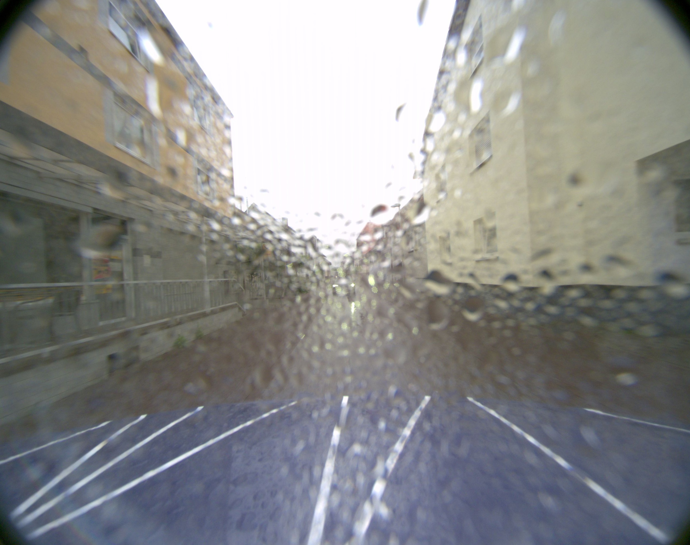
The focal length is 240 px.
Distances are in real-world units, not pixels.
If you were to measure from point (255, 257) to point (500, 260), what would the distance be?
32.7 feet

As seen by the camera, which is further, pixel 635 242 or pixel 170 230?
pixel 170 230

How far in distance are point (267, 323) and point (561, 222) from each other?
8566mm

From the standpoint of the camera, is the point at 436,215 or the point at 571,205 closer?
the point at 571,205

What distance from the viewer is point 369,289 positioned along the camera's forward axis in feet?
76.3

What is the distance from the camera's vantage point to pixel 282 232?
112ft

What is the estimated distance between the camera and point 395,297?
14987 millimetres

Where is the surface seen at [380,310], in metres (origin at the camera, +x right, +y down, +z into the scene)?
(1.48, 1.54, 10.41)

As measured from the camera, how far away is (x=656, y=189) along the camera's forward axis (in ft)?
13.9

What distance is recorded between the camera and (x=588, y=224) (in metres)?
5.21

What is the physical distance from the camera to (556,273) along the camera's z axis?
5.29 metres

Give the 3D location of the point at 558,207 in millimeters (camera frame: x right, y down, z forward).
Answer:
(4612, -1461, 5271)

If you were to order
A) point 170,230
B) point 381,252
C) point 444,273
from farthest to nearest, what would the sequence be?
1. point 381,252
2. point 444,273
3. point 170,230

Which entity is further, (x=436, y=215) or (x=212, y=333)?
(x=436, y=215)

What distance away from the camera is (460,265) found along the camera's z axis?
28.9 ft

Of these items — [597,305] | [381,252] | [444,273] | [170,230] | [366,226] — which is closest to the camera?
[597,305]

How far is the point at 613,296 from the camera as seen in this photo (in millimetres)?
4944

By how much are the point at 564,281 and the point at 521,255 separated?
0.96 meters

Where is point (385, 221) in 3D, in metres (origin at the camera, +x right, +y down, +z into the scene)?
(4.71, -6.44, 29.00)

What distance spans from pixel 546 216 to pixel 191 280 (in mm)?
10348

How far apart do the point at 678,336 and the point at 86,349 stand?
397 inches

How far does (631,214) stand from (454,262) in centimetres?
507

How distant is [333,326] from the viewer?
776 cm
